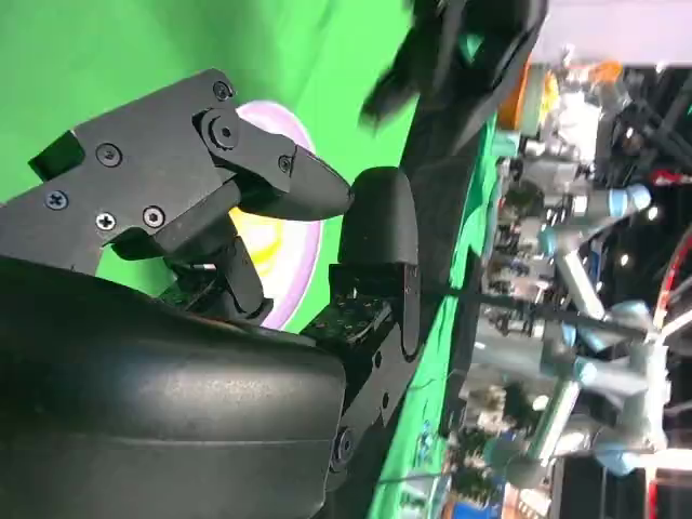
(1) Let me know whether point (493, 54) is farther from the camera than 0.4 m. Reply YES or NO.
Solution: NO
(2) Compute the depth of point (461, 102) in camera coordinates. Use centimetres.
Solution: 22.2 cm from the camera.
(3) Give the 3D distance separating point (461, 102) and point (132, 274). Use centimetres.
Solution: Around 22.6 cm.
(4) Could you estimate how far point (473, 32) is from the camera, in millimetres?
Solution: Its depth is about 224 mm.
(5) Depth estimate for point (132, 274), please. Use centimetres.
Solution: Looks like 27.5 cm.
